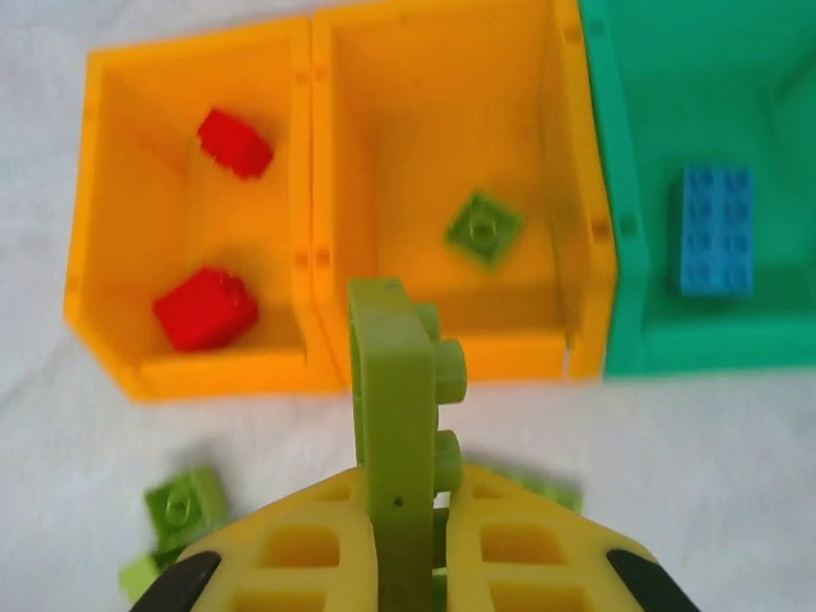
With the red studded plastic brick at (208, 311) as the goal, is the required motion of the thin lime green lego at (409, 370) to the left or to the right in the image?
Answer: left
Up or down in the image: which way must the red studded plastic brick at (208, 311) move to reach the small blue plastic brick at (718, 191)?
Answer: up
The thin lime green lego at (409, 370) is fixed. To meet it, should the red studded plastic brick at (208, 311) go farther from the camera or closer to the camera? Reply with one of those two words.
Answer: closer
